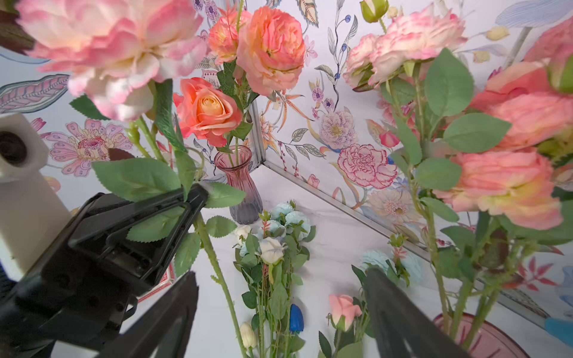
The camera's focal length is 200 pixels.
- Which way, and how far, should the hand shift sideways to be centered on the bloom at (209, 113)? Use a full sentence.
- The lateral move that lines the hand up with the bloom at (209, 113) is 8.2 cm left.
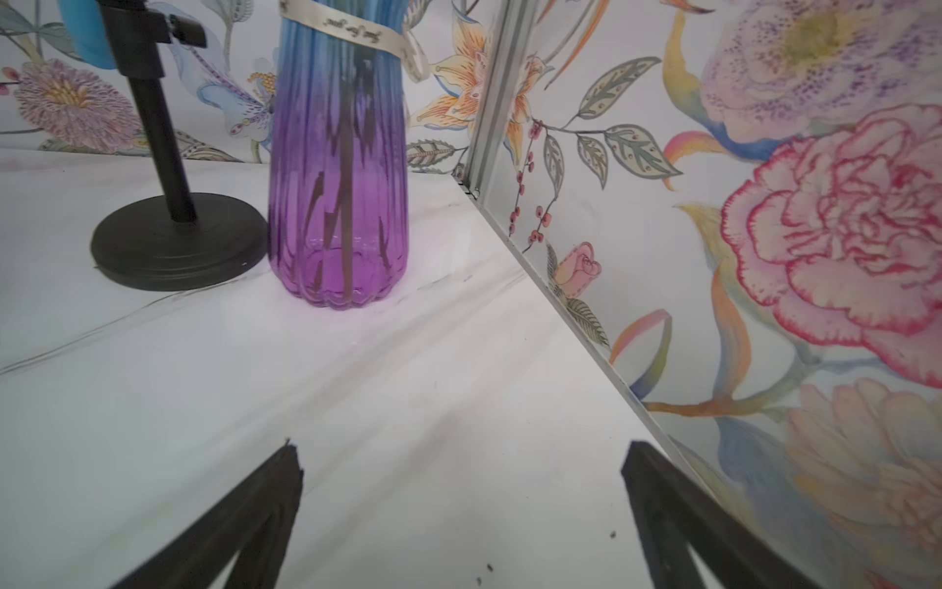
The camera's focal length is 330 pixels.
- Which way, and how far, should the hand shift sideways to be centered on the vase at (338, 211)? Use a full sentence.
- The lateral move that lines the hand up with the vase at (338, 211) is 7.8 cm left.
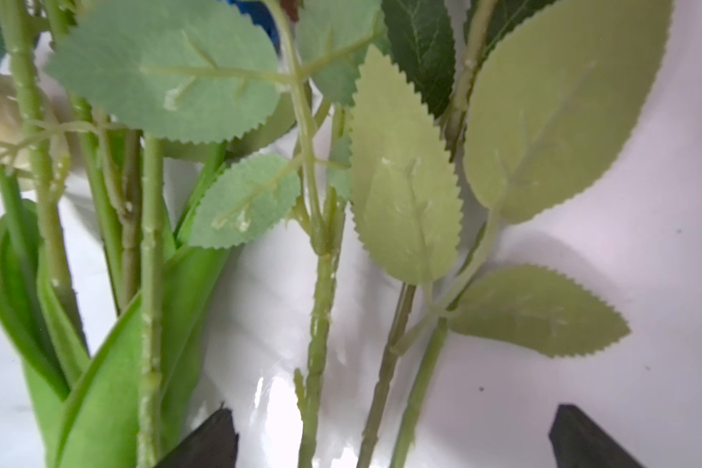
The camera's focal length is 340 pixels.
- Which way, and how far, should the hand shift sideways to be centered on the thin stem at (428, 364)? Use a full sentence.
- The lateral move that lines the hand up with the thin stem at (428, 364) is 1.1 cm right.
